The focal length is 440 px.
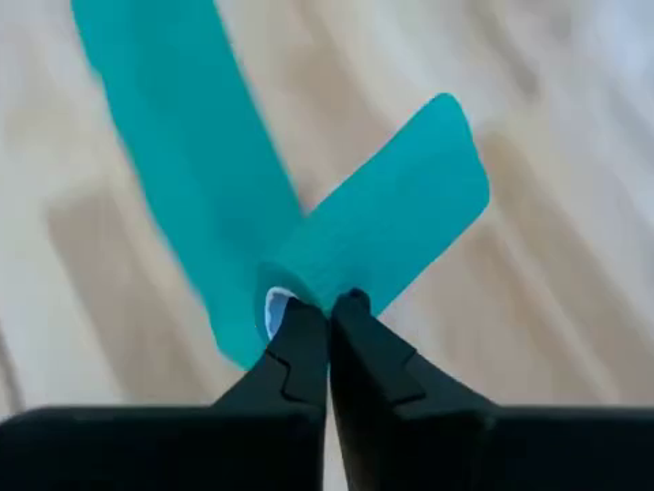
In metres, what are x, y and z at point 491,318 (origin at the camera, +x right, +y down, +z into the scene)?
(0.102, 0.046, 0.286)

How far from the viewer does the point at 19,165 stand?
0.256m

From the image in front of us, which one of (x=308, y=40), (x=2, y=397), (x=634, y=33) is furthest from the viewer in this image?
(x=634, y=33)

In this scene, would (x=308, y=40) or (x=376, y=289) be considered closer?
(x=376, y=289)

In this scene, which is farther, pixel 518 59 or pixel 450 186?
pixel 518 59

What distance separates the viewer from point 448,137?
125 mm

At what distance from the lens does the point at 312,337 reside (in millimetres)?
79

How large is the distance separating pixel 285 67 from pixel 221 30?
0.053m

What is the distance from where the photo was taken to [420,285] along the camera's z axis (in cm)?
28.3

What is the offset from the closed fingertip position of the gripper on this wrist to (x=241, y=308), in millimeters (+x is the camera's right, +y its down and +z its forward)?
(-51, 20, 150)

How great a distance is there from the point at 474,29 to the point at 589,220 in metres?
0.160

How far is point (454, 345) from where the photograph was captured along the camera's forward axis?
0.912 ft

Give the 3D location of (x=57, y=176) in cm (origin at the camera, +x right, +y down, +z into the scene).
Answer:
(-16.9, -4.3, 25.9)

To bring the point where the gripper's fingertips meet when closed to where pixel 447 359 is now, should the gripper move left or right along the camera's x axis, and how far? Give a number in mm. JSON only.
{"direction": "right", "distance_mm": 73}

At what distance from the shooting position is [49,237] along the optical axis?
0.820 ft

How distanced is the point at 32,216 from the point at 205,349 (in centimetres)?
13.4

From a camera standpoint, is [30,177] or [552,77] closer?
[30,177]

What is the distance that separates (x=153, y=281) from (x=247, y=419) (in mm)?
243

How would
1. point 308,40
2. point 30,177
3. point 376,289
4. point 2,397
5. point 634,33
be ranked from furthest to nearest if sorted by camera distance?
point 634,33 > point 308,40 > point 30,177 > point 2,397 > point 376,289

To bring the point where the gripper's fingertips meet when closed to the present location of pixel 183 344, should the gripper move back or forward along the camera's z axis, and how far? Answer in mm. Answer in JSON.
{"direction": "forward", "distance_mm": 141}

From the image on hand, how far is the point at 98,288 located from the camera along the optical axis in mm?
249

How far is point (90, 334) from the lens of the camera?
24.3cm

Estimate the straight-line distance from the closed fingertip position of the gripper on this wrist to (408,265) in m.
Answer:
0.027

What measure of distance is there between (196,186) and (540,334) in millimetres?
237

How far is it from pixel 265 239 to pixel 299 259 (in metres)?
0.173

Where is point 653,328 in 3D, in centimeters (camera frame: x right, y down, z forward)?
(21.1, 5.3, 30.3)

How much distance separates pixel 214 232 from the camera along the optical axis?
0.878 ft
